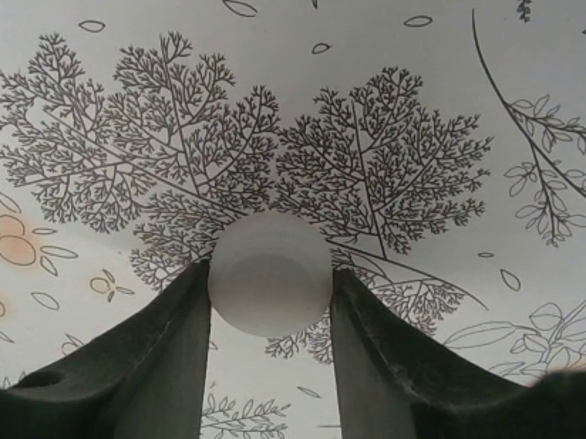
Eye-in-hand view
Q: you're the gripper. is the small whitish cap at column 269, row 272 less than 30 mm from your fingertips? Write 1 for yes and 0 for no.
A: 1
